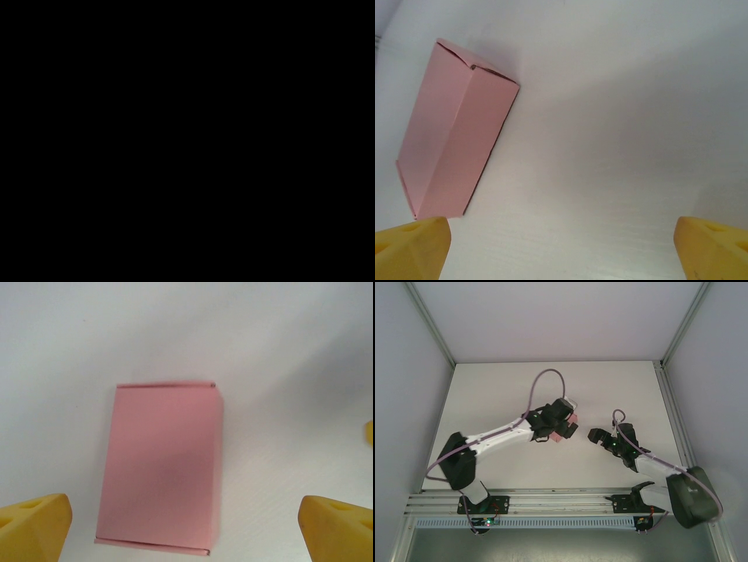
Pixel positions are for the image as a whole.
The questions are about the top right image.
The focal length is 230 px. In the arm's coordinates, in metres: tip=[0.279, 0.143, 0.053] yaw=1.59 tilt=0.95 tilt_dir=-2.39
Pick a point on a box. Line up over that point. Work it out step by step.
Box: at (456, 140)
Where the gripper would land: (614, 216)
Error right in the picture ≈ -0.118 m
Error up in the picture ≈ 0.052 m
Picture right, in the arm's axes = (cos(yaw), sin(yaw)) = (cos(1.59), sin(1.59)) = (-0.019, 1.000)
Picture up, in the arm's axes = (-sin(yaw), cos(yaw)) = (-1.000, -0.019)
Move = error right · picture right + error up · picture up = -0.118 · (-0.019, 1.000) + 0.052 · (-1.000, -0.019) = (-0.050, -0.119) m
Goal = tip + move = (0.279, 0.143) + (-0.050, -0.119) = (0.229, 0.024) m
Distance to move = √((-0.050)² + (-0.119)²) = 0.129 m
Lined up already (within 0.02 m)? 0.129 ≥ 0.02, so no
